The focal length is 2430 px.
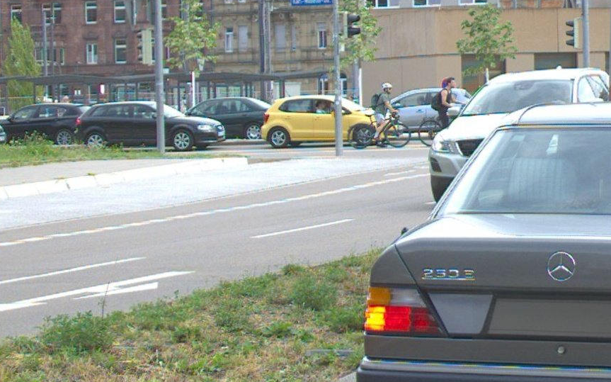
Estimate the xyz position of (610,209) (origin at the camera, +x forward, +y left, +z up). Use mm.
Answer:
(10260, -1295, -79)

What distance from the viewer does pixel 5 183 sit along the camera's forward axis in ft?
123

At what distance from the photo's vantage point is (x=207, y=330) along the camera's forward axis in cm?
1399

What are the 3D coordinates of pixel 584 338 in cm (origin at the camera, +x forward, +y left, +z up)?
(832, -96, -50)

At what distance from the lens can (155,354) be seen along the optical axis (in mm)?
13125

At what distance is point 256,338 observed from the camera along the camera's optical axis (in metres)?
14.0

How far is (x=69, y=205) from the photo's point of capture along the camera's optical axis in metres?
35.0

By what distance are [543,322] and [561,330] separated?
69 mm

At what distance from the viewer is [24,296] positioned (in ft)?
62.3

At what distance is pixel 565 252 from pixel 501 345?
40 cm

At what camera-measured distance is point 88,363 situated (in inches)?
505

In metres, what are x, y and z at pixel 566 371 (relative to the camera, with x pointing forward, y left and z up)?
(8.29, -0.89, -0.61)

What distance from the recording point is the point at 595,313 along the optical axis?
827 cm

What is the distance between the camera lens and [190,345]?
44.7 ft
